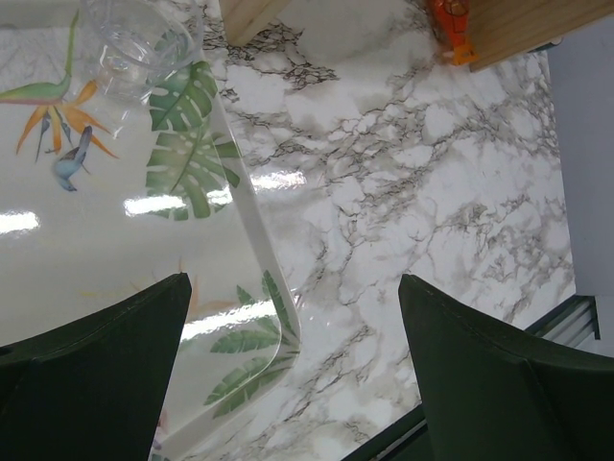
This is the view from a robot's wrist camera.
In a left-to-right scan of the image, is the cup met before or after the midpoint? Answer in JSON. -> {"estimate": "before"}
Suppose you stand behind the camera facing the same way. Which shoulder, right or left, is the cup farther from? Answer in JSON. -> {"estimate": "right"}
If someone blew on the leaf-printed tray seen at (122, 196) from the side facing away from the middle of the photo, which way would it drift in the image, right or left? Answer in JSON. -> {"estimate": "right"}
